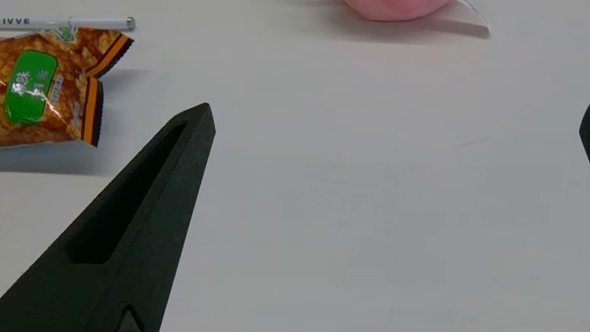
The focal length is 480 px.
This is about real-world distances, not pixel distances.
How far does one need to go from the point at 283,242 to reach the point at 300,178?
0.152 ft

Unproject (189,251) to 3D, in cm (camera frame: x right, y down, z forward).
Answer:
(-5.7, 4.7, 27.7)

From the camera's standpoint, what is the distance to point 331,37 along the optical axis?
1.303 ft

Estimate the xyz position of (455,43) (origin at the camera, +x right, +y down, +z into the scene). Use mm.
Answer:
(134, -102, 380)

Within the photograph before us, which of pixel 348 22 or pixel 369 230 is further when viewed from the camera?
pixel 348 22

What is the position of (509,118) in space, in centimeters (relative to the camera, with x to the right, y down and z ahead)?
(15.1, -3.3, 31.9)

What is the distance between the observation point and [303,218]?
0.283 meters

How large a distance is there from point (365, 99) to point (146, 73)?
0.565ft

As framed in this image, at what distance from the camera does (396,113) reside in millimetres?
331

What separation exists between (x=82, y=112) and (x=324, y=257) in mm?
174

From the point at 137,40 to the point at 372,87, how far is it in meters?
0.204

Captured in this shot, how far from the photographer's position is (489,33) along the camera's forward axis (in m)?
0.387

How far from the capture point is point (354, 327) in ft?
0.788

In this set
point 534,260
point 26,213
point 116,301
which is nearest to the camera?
point 116,301

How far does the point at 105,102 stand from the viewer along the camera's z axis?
364 mm

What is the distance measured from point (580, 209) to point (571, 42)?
180 mm

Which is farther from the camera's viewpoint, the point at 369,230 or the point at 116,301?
the point at 369,230

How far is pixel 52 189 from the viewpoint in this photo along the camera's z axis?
31.6 cm

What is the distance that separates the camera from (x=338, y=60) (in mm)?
376

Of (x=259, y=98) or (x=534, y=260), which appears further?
(x=259, y=98)

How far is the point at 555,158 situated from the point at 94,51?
316mm

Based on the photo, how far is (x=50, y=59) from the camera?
1.020 feet

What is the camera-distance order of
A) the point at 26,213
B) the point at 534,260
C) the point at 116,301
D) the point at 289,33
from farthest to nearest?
the point at 289,33 → the point at 26,213 → the point at 534,260 → the point at 116,301
